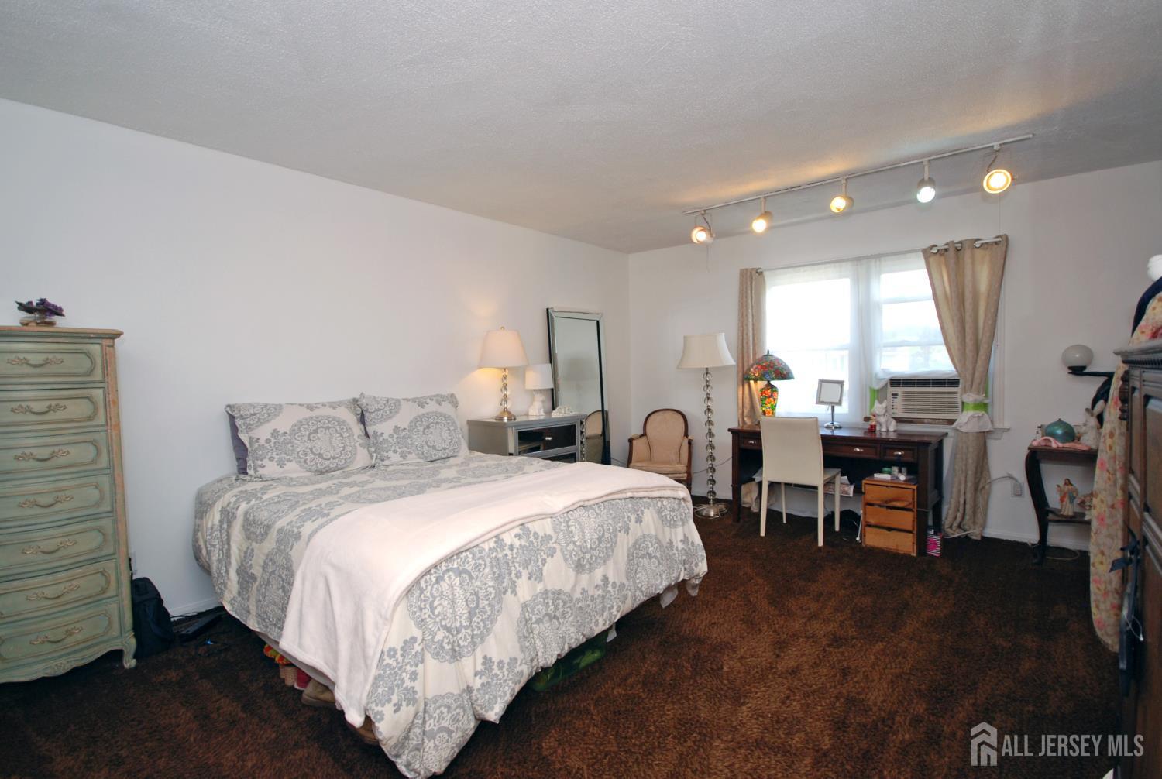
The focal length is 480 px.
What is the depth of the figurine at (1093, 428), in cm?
292.0
